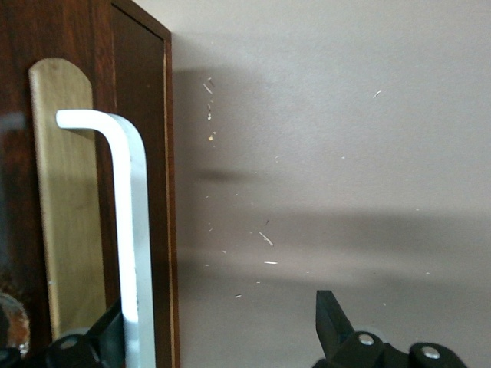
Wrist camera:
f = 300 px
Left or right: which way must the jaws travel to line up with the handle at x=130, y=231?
Left for the handle at x=130, y=231.
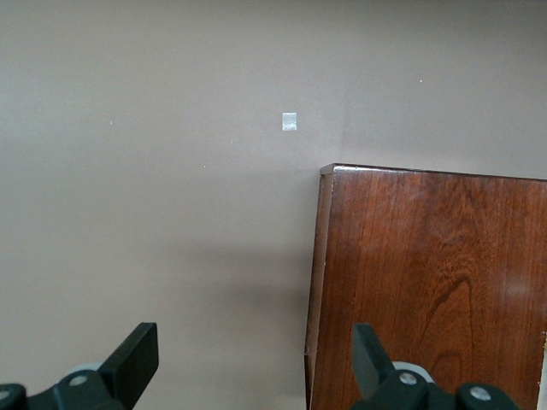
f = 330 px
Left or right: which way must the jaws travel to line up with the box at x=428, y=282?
Right for the box at x=428, y=282.
